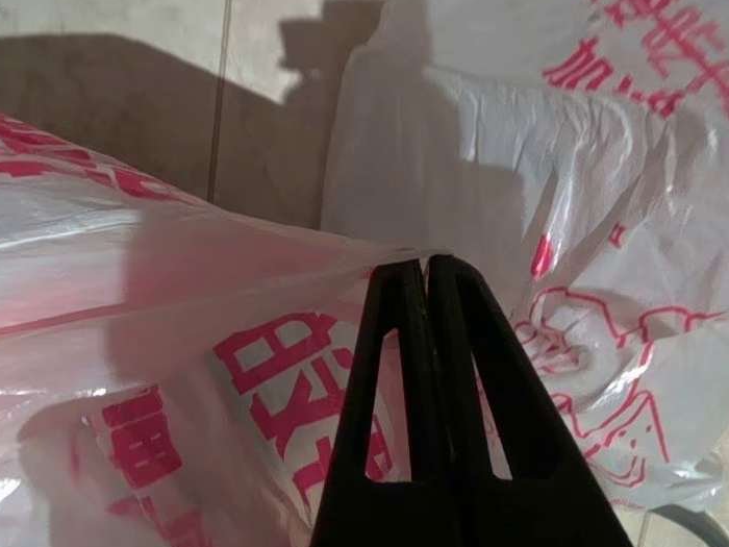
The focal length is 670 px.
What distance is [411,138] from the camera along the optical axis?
0.320 m

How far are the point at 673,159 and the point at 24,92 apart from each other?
333 millimetres

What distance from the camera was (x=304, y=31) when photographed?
373mm

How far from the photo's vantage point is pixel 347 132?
1.200 ft

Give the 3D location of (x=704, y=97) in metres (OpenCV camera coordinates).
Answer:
(0.095, -0.049, 0.189)

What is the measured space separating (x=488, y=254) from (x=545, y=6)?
10.1cm

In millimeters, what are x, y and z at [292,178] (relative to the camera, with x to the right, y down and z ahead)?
(-41, -53, 385)

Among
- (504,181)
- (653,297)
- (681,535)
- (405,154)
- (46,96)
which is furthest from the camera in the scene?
(681,535)

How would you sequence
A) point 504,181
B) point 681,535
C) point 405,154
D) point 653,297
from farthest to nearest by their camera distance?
point 681,535
point 405,154
point 504,181
point 653,297

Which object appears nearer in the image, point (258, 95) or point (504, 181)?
point (504, 181)

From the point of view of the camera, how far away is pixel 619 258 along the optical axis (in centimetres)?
22.8

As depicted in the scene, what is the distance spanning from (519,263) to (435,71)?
91mm

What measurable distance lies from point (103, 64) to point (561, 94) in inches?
10.03

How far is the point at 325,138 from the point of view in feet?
1.254

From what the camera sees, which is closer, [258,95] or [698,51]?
[698,51]

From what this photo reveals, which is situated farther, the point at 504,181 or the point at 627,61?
the point at 504,181

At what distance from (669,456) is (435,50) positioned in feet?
0.772

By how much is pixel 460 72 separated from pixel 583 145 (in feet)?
0.236

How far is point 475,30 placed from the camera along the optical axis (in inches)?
10.58

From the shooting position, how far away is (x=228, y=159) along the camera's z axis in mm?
382

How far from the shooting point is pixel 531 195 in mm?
267

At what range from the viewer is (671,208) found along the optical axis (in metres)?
0.207

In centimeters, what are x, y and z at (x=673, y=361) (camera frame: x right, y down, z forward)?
(14.5, 4.1, 31.2)
